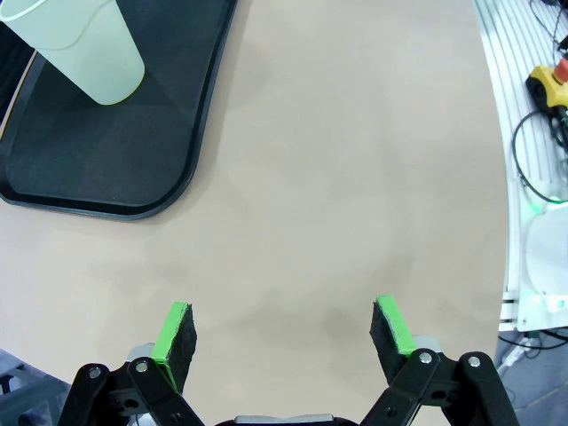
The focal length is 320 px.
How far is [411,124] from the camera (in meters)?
0.284

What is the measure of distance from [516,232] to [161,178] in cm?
49.2

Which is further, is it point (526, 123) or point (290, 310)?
point (526, 123)

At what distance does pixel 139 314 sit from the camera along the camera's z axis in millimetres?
253

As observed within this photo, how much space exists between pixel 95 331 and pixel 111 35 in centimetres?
25.9

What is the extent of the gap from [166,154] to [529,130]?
0.579 metres

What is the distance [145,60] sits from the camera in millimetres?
292

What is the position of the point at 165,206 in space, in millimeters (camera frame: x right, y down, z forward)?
(-99, -11, 258)

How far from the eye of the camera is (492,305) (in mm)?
255

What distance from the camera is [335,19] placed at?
12.08 inches

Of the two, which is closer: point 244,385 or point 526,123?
point 244,385

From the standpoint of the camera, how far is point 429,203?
0.890ft

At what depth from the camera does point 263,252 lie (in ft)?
0.863

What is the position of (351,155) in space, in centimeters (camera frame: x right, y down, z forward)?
(6.1, -5.6, 27.8)

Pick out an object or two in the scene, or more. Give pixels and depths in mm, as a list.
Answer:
- tumbler [76,43]: 182 mm
- tan worktop [355,177]: 274 mm

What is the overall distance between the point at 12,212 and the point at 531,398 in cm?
81.1

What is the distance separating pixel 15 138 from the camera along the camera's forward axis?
27.7 cm

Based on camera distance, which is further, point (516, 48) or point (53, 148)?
point (516, 48)
